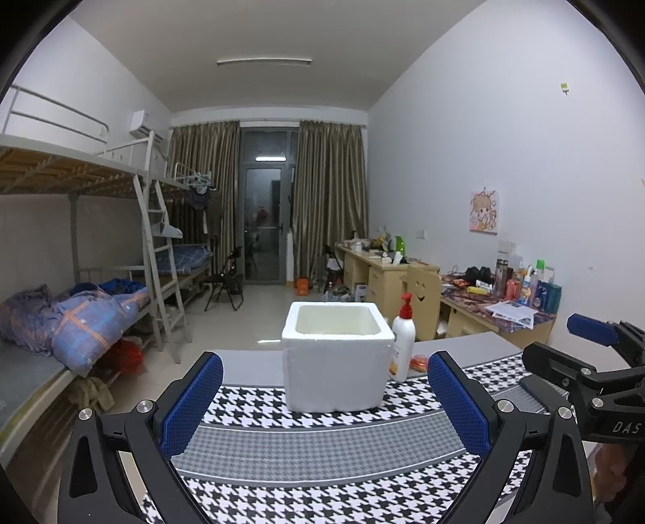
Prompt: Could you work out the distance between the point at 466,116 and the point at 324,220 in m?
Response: 2.67 m

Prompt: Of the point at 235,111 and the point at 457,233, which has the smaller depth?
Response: The point at 457,233, I think.

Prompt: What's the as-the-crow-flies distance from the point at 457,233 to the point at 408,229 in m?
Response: Best guess: 0.84 m.

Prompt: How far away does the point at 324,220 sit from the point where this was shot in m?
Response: That's 3.80 m.

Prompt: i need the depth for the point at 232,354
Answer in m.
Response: 0.58 m from the camera.

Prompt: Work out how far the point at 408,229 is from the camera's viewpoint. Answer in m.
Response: I'd say 2.59 m.

